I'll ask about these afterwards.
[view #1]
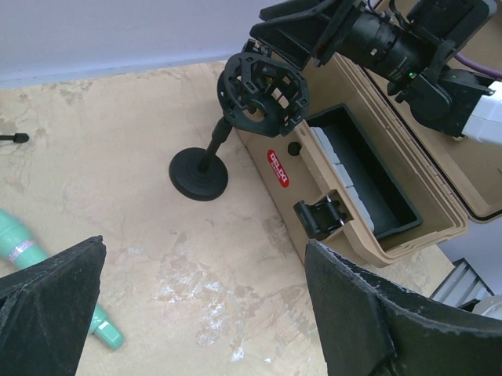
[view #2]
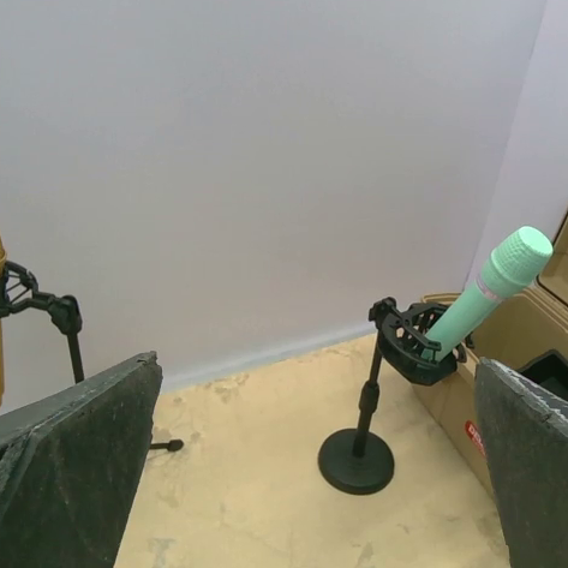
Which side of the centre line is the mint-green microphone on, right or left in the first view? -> left
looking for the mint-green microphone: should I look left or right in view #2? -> right
